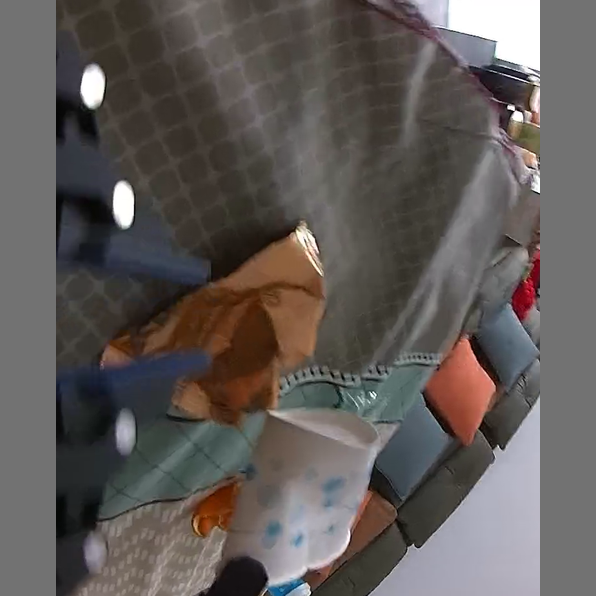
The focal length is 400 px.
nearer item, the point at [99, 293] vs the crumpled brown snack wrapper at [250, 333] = The point at [99, 293].
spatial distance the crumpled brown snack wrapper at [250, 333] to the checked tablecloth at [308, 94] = 10 cm.
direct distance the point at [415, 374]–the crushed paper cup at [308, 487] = 29 cm.
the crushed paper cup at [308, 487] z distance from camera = 15 cm.
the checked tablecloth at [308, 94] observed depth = 14 cm.
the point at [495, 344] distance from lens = 203 cm.
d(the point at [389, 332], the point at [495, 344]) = 205 cm.
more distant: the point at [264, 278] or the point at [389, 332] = The point at [389, 332].
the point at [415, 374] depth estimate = 41 cm.
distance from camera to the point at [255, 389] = 16 cm.
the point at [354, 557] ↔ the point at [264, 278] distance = 166 cm.
